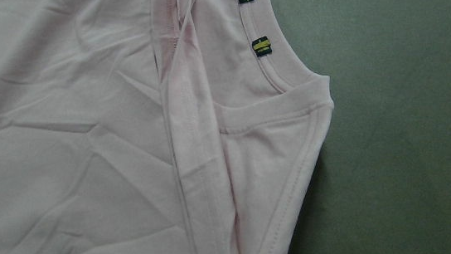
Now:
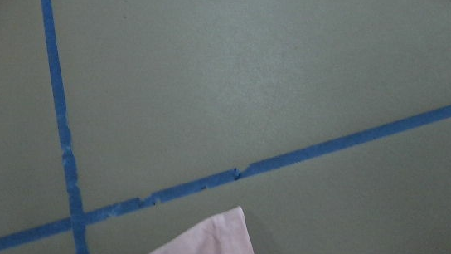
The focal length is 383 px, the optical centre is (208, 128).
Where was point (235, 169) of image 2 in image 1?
out of view
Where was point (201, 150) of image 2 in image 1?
out of view
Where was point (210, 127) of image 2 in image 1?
out of view
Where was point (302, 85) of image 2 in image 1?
out of view
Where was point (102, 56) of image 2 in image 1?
out of view
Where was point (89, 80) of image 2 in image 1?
out of view
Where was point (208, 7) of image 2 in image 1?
out of view
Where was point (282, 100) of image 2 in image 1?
out of view
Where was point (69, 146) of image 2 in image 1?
out of view
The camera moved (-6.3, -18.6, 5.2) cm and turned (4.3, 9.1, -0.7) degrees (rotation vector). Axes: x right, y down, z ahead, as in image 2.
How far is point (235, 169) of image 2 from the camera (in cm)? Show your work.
Same point in image 1: out of view, so can't triangulate
Depth ≈ 29.9 cm
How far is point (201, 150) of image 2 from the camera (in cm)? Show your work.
Same point in image 1: out of view, so can't triangulate
Depth ≈ 30.8 cm
